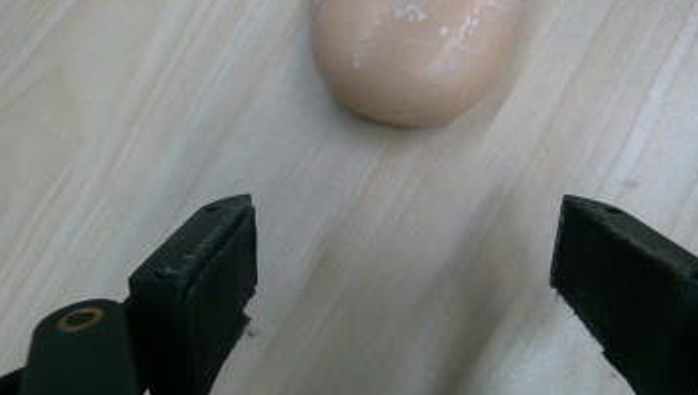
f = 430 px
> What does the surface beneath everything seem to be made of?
It seems to be made of light wood or a wood-look laminate.
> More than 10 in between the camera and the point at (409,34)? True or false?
false
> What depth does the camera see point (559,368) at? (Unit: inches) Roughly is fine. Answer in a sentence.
The scene depth at point (559,368) is 5 in.
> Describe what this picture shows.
A smooth, shiny, tan rounded object sits at the top of a pale wood-grain surface, with the two black jaws of an open gripper in the lower corners.
